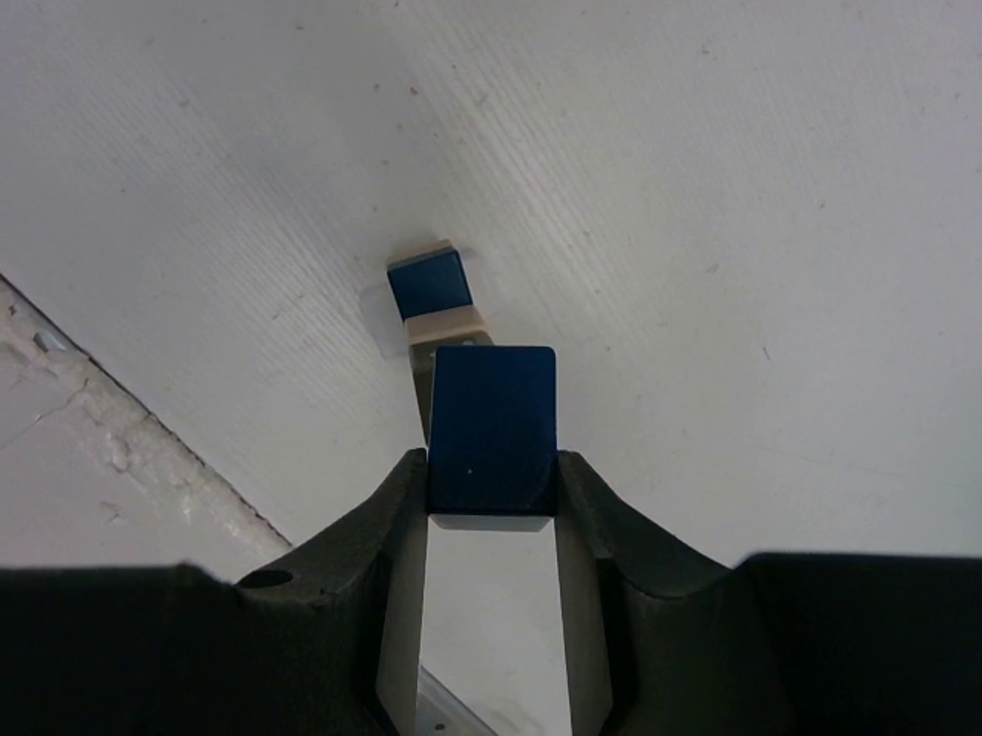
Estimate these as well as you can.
[request] 6cm of clearance, enough for the dark blue rectangular block @ (x=493, y=422)? Answer yes or no.
[reply] Yes.
